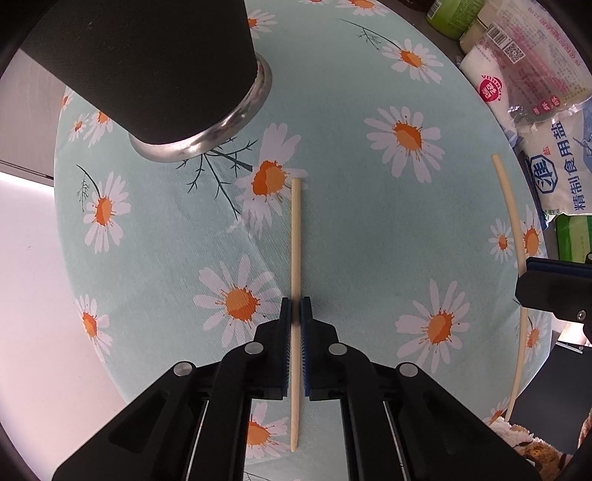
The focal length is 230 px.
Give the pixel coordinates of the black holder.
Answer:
(155, 70)

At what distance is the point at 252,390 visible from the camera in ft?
0.21

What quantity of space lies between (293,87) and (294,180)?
0.07 metres

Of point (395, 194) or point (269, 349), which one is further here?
point (395, 194)

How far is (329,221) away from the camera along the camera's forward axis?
0.424 feet

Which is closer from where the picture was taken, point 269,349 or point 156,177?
point 269,349

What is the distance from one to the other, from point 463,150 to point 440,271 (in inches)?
3.81

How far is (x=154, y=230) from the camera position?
129 millimetres

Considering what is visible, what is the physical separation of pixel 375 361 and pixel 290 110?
0.17 metres

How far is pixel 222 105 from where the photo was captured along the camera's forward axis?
111mm

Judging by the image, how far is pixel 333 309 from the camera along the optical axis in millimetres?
128

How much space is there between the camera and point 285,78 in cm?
13.1

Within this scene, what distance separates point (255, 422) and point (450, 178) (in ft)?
0.73

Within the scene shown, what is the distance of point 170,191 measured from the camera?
5.09 inches

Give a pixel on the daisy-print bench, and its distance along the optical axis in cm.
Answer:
(370, 229), 12.9 cm

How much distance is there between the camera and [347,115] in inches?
5.15

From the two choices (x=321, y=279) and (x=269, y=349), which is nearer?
(x=269, y=349)

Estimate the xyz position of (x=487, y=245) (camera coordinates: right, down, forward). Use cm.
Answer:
(14.3, -0.1, 13.0)

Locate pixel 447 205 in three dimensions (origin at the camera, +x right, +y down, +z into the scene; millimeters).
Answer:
(102, -29, 130)
